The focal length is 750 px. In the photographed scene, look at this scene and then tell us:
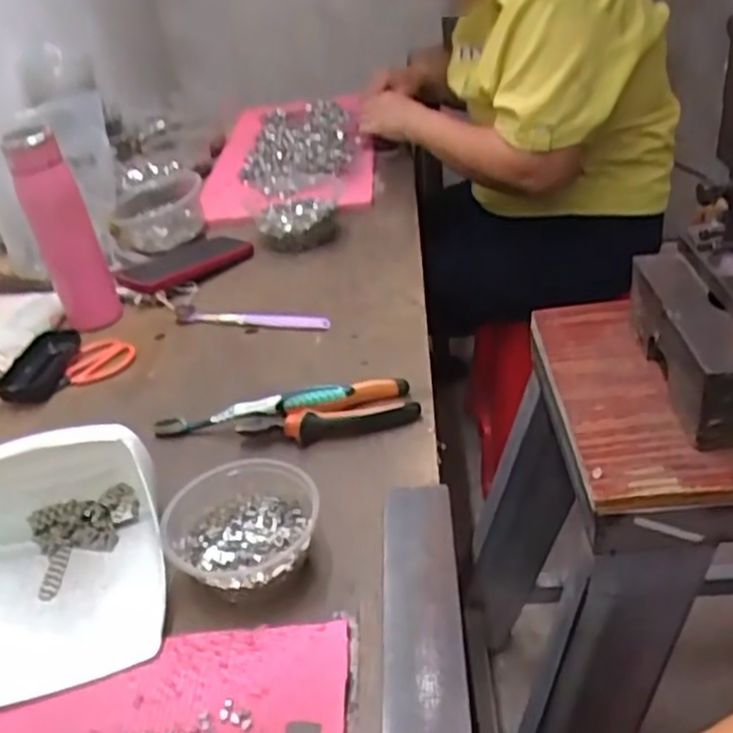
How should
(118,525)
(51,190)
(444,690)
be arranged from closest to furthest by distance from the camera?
(444,690) → (118,525) → (51,190)

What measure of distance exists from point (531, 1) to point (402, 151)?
0.308m

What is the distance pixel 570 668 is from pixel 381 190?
0.707m

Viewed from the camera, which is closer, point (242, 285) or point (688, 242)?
point (688, 242)

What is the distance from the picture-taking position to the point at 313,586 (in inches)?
19.78

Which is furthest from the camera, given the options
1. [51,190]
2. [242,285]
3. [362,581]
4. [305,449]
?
[242,285]

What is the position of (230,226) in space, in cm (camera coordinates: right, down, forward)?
(-18.4, -18.9, 101.1)

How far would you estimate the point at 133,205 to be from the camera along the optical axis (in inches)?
45.39

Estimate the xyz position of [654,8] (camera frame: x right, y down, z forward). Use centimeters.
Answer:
(42.1, -52.4, 109.4)

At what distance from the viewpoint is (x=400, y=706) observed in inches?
16.80

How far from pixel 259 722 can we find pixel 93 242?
593 millimetres

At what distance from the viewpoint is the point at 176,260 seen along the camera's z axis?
1026 mm

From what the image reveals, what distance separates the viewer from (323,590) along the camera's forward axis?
50.0 cm

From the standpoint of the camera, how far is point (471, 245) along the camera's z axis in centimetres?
146.9

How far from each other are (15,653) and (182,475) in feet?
0.662

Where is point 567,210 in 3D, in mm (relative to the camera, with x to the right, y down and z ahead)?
(319, -248, 1189)

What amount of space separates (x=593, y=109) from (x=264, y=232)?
0.496 metres

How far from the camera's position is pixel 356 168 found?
4.047 ft

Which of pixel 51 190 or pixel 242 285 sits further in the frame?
pixel 242 285

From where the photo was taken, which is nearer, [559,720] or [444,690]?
[444,690]

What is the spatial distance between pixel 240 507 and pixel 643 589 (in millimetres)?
352

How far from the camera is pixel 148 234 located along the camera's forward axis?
1.020 metres

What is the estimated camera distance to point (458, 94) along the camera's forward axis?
126.3 cm
